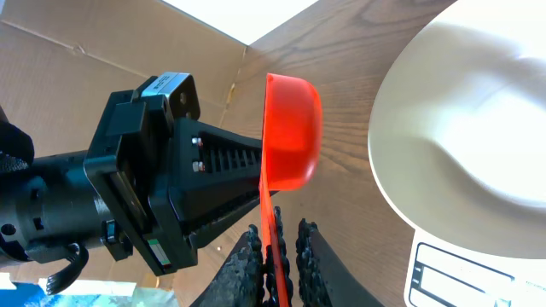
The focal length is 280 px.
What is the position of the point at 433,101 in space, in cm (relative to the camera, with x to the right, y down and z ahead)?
(13.3, -4.1, 22.3)

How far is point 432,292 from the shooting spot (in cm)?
22.3

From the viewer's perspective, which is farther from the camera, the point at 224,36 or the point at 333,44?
the point at 224,36

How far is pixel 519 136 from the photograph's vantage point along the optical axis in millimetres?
183

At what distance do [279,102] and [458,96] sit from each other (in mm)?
173

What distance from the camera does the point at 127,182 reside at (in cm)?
11.9

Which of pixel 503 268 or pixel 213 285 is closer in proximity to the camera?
pixel 213 285

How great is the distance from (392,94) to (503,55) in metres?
0.07

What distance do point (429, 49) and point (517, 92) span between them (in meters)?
0.07

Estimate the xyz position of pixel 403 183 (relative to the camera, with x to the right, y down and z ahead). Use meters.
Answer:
(0.097, 0.023, 0.200)

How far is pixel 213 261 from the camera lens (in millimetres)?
638

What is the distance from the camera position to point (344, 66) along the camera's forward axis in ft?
1.44

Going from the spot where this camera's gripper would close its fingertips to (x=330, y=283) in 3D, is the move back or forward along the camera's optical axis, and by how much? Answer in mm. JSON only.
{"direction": "back", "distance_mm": 34}

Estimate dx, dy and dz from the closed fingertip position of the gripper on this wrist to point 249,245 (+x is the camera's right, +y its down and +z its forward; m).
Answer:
(-0.007, -0.005, -0.005)

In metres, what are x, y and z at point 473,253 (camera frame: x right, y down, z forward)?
(0.101, 0.051, 0.137)

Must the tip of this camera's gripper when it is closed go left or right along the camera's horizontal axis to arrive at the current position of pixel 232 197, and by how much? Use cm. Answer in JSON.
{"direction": "left", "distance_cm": 2.0}

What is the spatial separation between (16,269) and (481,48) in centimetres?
99.6

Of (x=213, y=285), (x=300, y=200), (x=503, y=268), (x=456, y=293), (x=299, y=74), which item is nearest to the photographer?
(x=213, y=285)

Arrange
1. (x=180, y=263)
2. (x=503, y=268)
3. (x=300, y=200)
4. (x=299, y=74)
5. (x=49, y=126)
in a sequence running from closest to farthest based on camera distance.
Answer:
(x=180, y=263), (x=503, y=268), (x=300, y=200), (x=299, y=74), (x=49, y=126)

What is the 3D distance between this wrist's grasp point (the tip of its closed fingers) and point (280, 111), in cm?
6.1

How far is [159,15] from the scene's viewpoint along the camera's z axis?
765 millimetres

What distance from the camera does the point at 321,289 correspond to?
61 mm

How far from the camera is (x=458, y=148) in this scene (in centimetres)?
21.6

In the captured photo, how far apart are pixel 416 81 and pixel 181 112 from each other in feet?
0.60

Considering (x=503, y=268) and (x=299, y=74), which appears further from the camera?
(x=299, y=74)

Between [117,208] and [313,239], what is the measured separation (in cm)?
9.0

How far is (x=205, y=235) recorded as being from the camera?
6.01 inches
